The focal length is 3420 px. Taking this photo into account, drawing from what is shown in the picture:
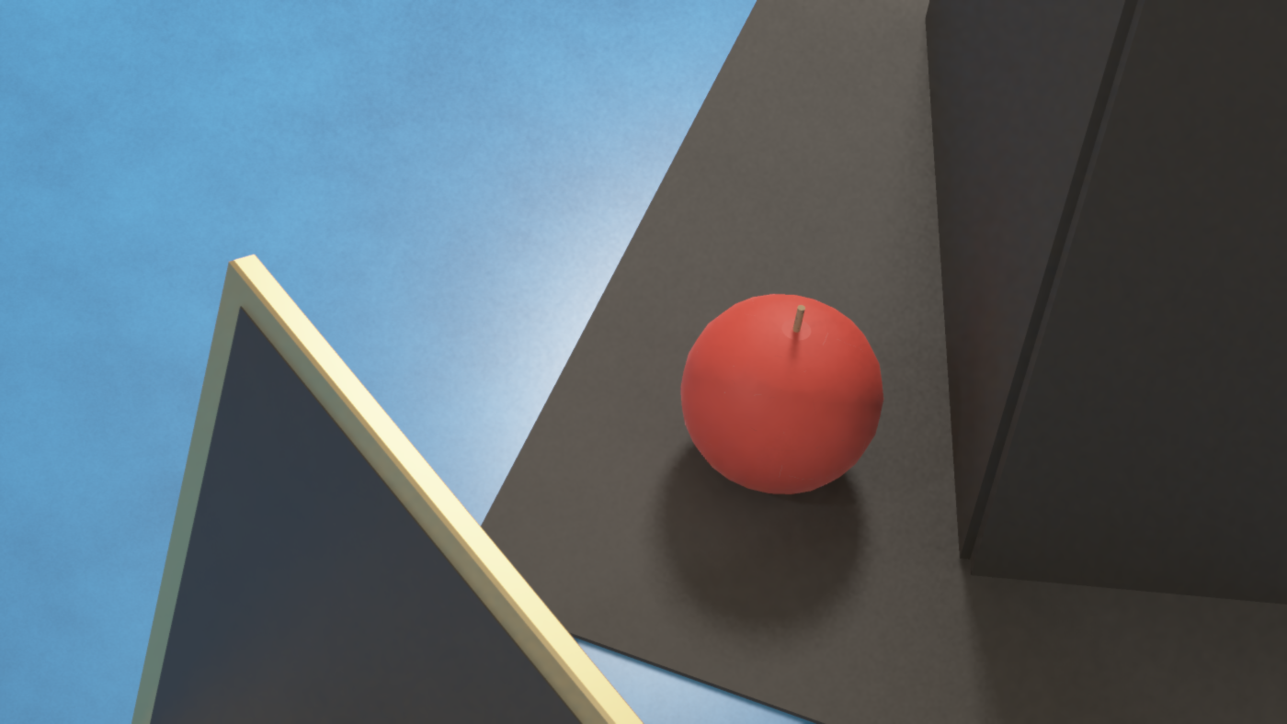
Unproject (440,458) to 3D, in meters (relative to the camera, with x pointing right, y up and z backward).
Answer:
(-0.067, -0.032, -1.129)

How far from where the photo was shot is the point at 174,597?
96.2cm

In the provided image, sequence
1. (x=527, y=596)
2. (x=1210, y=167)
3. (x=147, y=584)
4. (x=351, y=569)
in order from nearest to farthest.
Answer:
1. (x=527, y=596)
2. (x=351, y=569)
3. (x=1210, y=167)
4. (x=147, y=584)

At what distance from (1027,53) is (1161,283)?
108 mm

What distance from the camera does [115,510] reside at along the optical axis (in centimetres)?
109.7

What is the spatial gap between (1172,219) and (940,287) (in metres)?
0.22

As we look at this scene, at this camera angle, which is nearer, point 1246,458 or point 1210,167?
point 1210,167

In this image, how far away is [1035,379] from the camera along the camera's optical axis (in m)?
1.05

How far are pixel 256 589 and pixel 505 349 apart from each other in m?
0.26

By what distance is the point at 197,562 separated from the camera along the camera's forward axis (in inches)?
37.15

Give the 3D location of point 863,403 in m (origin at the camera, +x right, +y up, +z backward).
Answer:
(0.071, -0.014, -1.103)

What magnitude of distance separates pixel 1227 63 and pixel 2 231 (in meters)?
0.44

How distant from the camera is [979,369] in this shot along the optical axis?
112.2 centimetres

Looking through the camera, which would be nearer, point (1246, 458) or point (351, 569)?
point (351, 569)

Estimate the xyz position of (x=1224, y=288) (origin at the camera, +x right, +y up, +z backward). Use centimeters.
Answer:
(17.4, 2.2, -102.3)

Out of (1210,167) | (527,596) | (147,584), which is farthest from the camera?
(147,584)

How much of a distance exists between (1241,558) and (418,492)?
0.37m

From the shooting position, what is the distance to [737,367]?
1096mm

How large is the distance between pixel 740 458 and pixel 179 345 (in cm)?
19.7

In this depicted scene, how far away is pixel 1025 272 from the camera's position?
1.06 m

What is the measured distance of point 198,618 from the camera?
952mm

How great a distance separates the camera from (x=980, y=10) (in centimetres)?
118.8
